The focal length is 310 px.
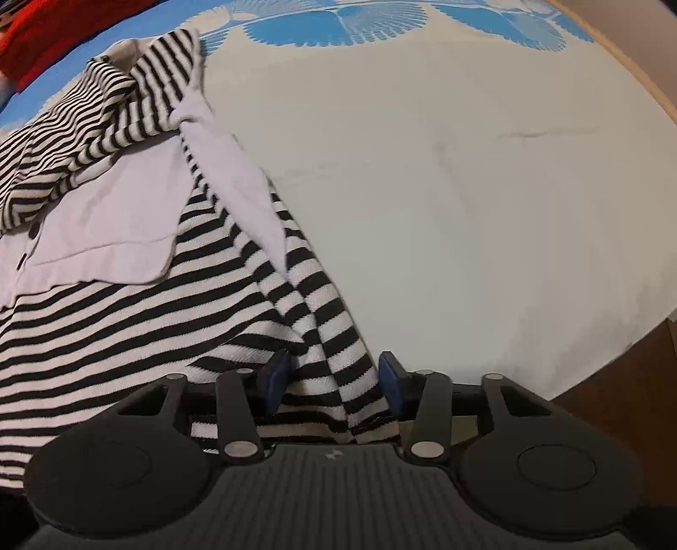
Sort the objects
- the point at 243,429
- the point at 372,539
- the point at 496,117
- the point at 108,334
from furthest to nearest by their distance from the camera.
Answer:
the point at 496,117 > the point at 108,334 > the point at 243,429 > the point at 372,539

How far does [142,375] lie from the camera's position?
17.0 cm

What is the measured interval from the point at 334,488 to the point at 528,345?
0.180m

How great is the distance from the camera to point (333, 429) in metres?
0.146

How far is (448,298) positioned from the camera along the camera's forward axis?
189mm

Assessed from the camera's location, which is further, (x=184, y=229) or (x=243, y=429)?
(x=184, y=229)

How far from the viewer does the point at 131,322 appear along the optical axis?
183 mm

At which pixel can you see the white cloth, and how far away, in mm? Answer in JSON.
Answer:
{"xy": [465, 190], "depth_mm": 214}

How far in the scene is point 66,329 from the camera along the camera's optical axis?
0.183 meters

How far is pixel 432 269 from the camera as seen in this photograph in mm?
195

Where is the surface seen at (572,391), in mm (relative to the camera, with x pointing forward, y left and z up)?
(163, -163, -74)

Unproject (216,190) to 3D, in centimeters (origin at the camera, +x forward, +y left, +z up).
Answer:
(20.6, 8.4, 6.6)

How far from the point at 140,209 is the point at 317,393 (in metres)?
0.195

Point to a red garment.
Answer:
(50, 30)

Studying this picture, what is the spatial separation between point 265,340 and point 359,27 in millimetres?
401

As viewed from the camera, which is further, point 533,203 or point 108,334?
point 533,203

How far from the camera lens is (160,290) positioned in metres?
0.190

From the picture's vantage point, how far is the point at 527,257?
196mm

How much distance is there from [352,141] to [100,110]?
28.5 centimetres
